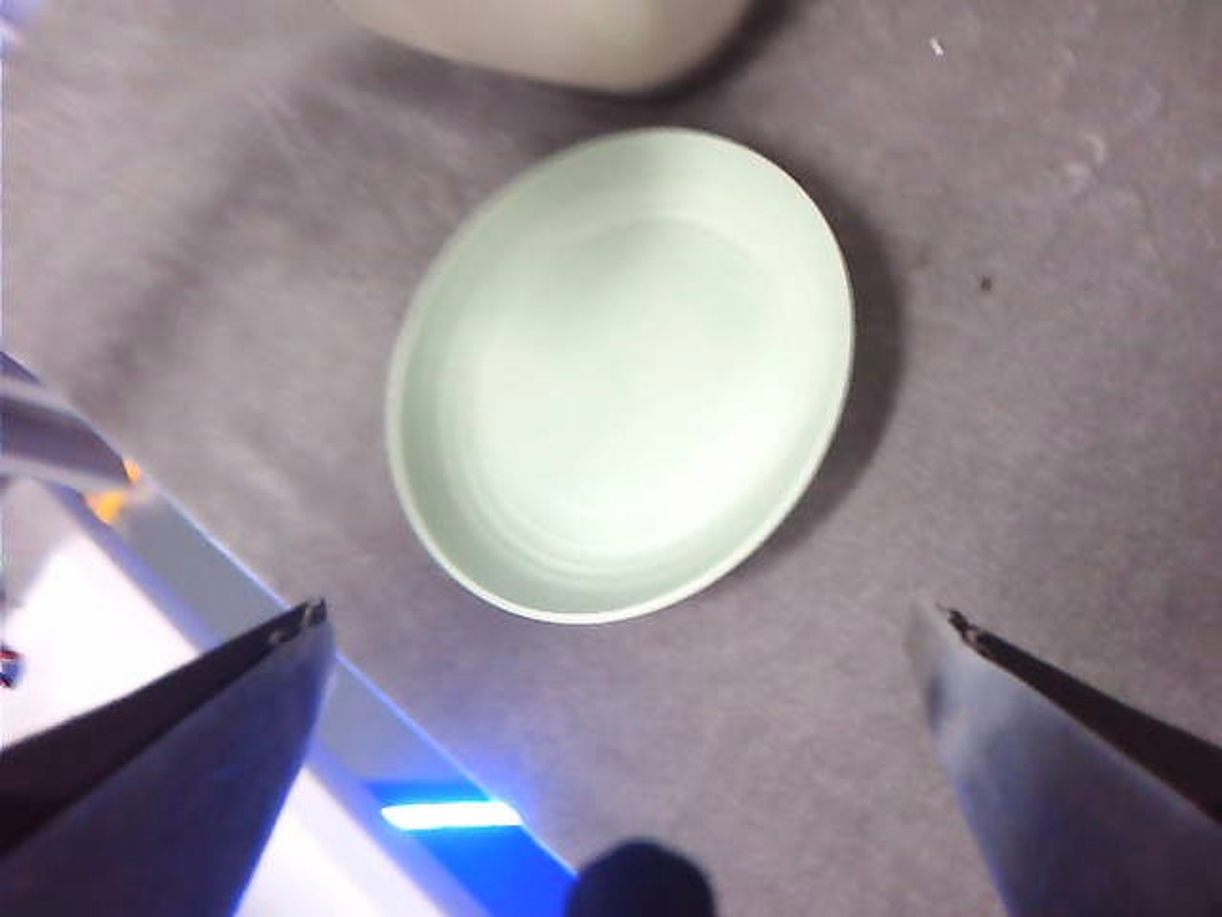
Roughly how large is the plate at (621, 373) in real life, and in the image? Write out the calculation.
Real span ≈ 19.7 cm
Edge pixels: (475, 592), (764, 158)
Span in pixels = √((764 - 475)² + (592 - 158)²) = 521 px
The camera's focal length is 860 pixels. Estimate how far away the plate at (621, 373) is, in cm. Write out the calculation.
Distance = focal length · real span / span in pixels = 860 · 19.7 / 521 = 32.5 cm
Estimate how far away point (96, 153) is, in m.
0.580
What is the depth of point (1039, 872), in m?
0.096
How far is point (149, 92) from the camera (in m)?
0.567
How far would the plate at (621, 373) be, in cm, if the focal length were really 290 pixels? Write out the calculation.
Distance = focal length · real span / span in pixels = 290 · 19.7 / 521 = 11.0 cm
